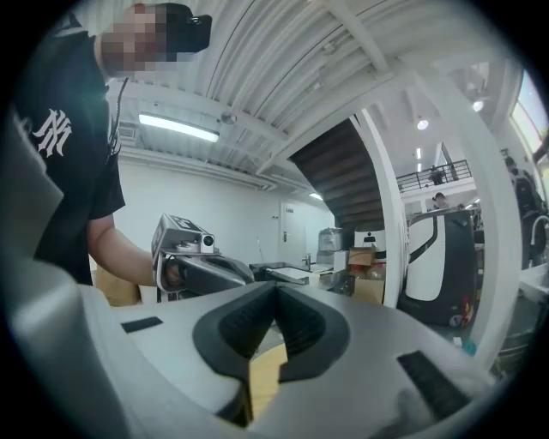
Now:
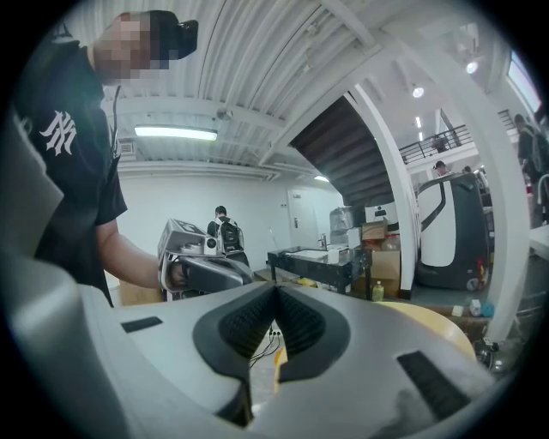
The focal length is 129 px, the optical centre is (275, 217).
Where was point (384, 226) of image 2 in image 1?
[372, 253]
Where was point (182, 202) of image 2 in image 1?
[173, 198]
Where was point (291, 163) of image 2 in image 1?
[288, 177]
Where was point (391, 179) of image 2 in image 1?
[384, 207]
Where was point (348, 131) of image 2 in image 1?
[349, 154]
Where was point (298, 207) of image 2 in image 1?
[289, 221]
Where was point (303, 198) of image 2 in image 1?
[295, 213]
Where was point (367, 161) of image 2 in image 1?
[363, 186]
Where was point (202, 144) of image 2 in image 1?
[204, 144]
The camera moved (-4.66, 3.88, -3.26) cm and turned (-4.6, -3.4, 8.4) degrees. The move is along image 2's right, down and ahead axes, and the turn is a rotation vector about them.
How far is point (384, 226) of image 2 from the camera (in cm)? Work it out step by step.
Same point in image 1: (372, 253)
Lens distortion: too large to triangulate
Estimated depth ~ 133.3 cm
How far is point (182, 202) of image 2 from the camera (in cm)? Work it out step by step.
Same point in image 1: (173, 198)
Lens distortion: too large to triangulate
Estimated depth ~ 235.1 cm
